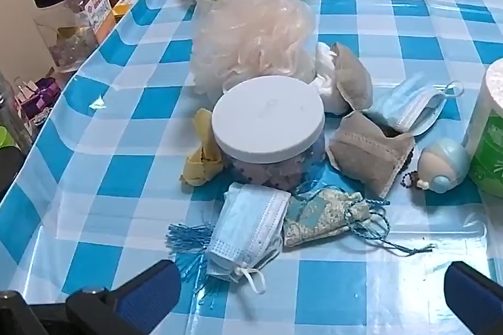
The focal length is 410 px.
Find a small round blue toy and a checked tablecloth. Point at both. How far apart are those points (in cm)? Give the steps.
Small round blue toy: at (441, 162), depth: about 34.2 cm
Checked tablecloth: at (372, 292), depth: about 31.2 cm
Gap in the image plane: about 12.4 cm
Depth gap = 34.2 - 31.2 = 3.0 cm
Total distance = sqrt(gap in the image plane^2 + depth gap^2) = sqrt(12.4^2 + 3.0^2) = 12.8 cm
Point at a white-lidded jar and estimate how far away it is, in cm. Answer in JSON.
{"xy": [269, 124], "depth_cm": 33.6}
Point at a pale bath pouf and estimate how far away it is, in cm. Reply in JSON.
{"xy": [252, 37], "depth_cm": 38.0}
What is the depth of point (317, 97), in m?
0.355
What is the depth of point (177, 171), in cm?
40.1
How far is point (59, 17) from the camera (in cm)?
45.2
